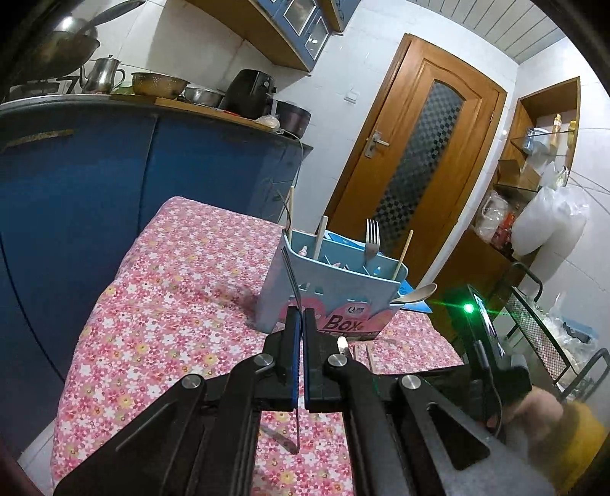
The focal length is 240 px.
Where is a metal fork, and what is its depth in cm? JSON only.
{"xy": [371, 247], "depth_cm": 31.1}
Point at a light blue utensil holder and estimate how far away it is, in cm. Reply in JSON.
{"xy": [335, 286], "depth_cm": 24.7}
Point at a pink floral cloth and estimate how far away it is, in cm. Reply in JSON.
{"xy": [174, 314], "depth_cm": 22.5}
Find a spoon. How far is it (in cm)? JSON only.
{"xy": [424, 292], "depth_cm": 29.6}
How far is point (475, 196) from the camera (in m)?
1.283
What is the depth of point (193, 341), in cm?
20.9
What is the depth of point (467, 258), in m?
1.169
